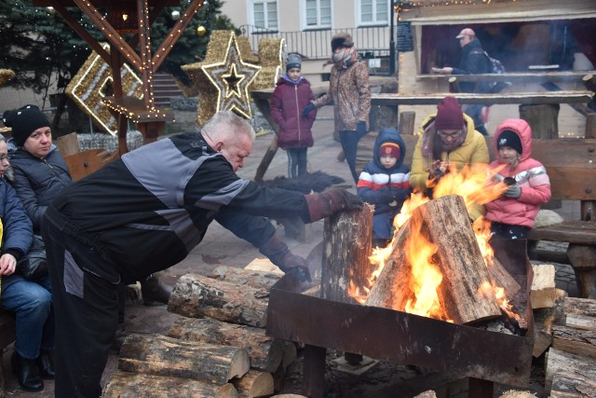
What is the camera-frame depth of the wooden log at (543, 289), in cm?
445.7
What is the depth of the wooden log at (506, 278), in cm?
376.6
